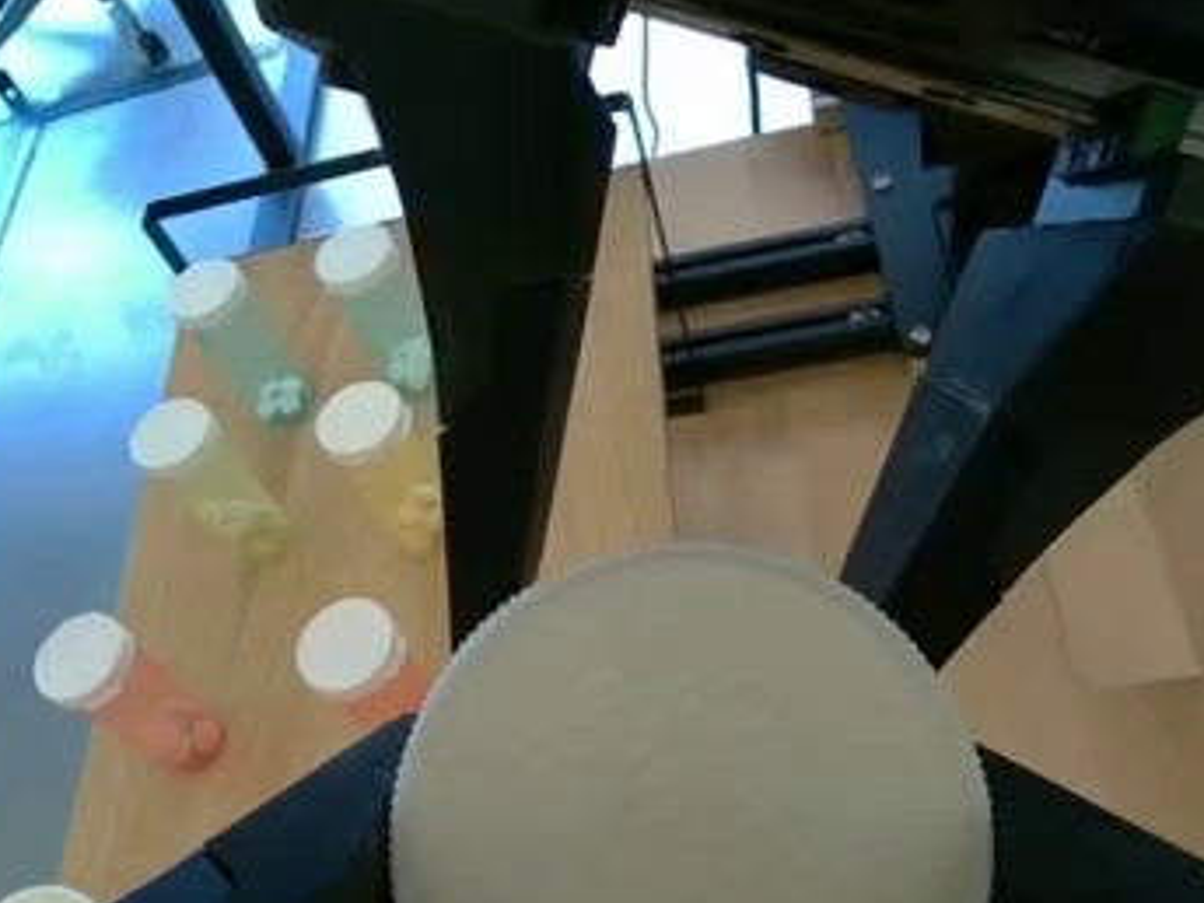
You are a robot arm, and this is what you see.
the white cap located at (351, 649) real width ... 2.7cm.
